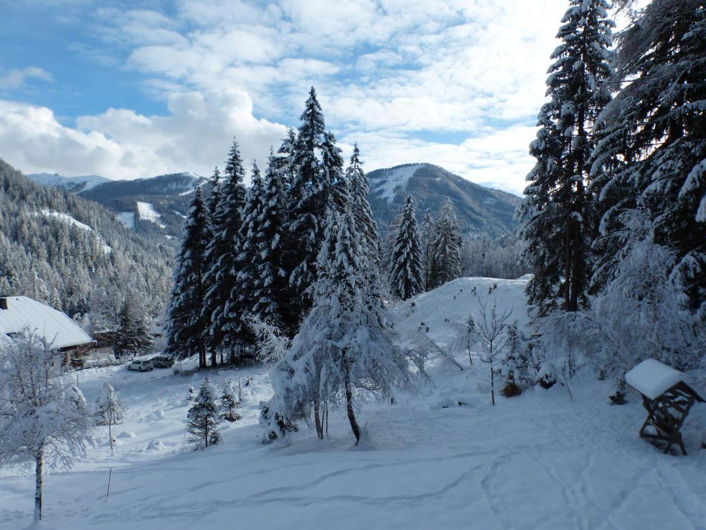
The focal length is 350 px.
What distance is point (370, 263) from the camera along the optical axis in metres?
10.9

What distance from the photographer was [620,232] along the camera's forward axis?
34.7ft

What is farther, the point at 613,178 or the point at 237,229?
the point at 237,229

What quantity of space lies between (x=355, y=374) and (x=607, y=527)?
20.4ft

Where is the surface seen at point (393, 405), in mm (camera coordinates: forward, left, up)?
(15617, -1822, -6345)

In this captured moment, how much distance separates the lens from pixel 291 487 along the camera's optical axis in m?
8.73

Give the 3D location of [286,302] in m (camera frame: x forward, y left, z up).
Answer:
(23.30, 4.46, -2.56)

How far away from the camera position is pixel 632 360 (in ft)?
33.6

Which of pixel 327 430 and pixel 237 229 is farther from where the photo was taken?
pixel 237 229

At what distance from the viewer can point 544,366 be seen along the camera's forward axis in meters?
14.1

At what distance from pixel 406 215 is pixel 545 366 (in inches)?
1148

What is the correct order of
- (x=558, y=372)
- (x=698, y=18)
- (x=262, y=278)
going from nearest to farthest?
(x=698, y=18)
(x=558, y=372)
(x=262, y=278)

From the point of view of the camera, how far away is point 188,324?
2634cm

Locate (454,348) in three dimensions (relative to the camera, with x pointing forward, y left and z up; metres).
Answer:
(20.45, -6.01, -4.93)

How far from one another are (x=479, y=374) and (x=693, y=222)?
1080 centimetres

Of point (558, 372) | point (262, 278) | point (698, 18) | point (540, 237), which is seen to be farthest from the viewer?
point (262, 278)

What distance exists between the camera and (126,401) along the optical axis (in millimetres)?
22156

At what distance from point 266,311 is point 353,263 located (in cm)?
1299

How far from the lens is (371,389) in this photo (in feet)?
34.9

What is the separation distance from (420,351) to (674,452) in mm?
6456

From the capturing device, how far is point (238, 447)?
13852mm

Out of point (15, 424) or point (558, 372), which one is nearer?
point (15, 424)

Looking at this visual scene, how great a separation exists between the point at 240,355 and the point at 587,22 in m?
27.9
